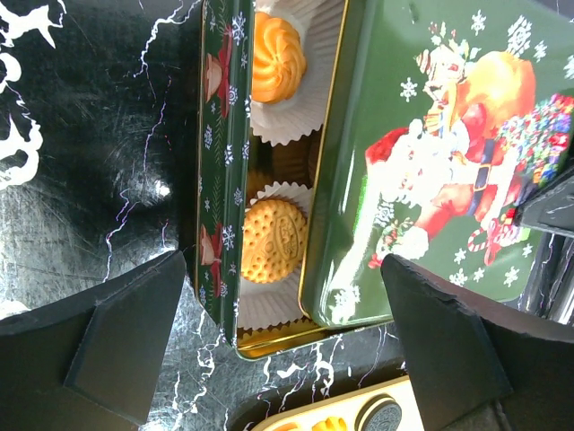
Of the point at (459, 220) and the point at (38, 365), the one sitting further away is the point at (459, 220).
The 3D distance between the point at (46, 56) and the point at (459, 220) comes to 20.6 centimeters.
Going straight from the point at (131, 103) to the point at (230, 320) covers 10.7 centimeters.
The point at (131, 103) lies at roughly 15.8 centimeters from the camera.
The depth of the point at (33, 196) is 14.8 centimeters.
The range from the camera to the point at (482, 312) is 8.6 centimeters.
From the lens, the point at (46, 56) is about 13.9 centimeters away.
